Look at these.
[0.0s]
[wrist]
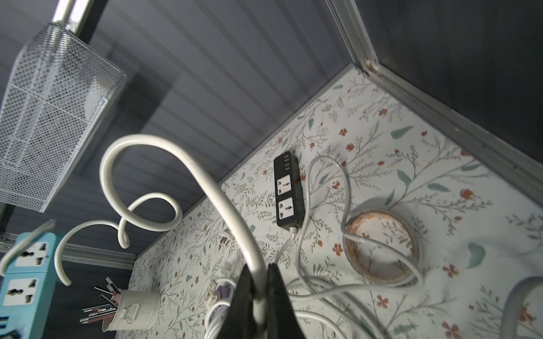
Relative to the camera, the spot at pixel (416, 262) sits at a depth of 21.7cm.
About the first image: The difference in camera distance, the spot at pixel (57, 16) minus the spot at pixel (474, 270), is 11.5cm.
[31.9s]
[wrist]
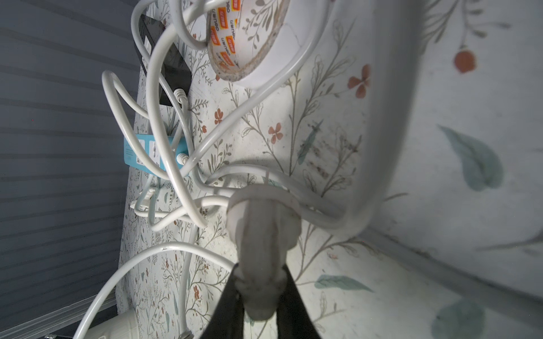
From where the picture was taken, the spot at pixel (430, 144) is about 7.9cm away.
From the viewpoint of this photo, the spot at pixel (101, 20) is 35.8cm away.
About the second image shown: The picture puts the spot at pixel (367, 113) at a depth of 9.6cm.
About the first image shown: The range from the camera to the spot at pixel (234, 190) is 56.8cm.
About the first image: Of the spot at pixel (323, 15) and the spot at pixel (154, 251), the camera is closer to the spot at pixel (323, 15).
